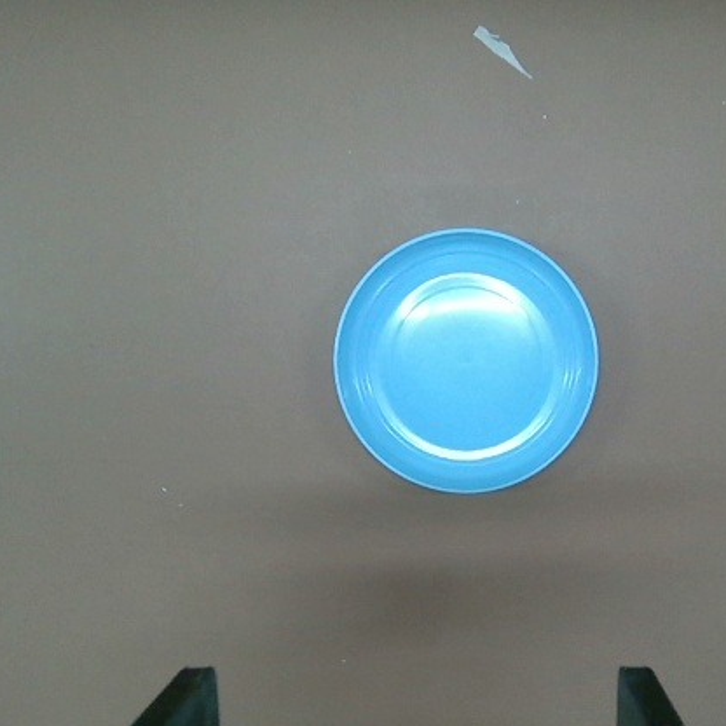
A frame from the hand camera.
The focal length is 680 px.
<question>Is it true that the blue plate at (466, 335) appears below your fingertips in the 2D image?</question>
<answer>no</answer>
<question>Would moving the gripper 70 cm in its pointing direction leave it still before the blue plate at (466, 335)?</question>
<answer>no</answer>
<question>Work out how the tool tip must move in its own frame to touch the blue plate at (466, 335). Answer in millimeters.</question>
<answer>13 mm right, 100 mm up and 366 mm forward</answer>
